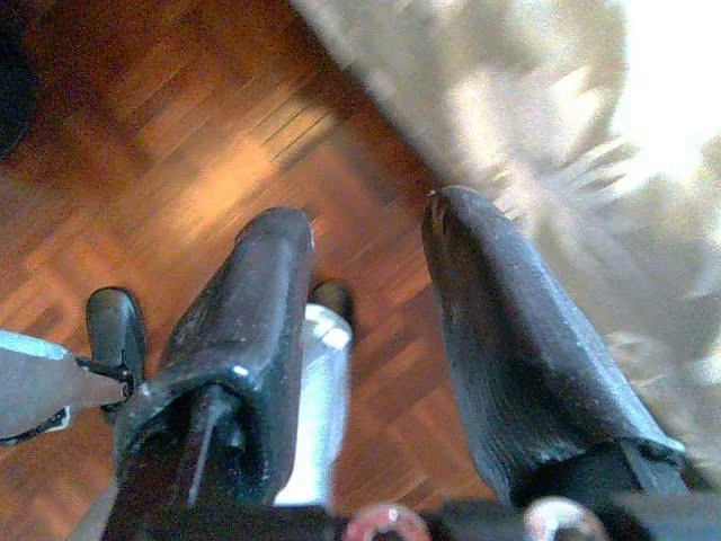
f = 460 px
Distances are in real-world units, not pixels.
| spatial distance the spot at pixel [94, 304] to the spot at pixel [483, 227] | 70.9 cm |
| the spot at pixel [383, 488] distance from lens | 69.1 cm |
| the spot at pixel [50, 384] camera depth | 39.3 cm |
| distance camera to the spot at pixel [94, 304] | 65.4 cm |
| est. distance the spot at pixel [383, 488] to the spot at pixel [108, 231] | 56.8 cm |
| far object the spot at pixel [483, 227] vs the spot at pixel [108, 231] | The spot at pixel [108, 231] |
